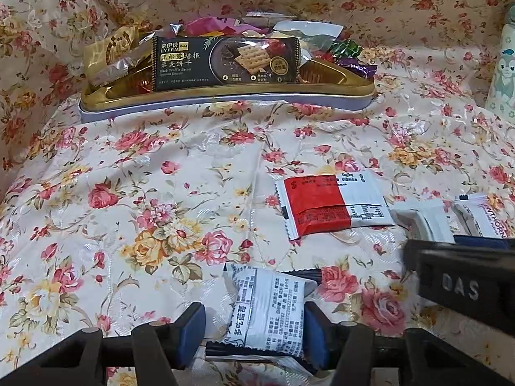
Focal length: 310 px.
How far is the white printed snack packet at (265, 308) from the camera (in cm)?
14.5
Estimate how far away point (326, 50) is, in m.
0.269
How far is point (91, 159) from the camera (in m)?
0.232
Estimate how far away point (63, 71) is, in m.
0.270
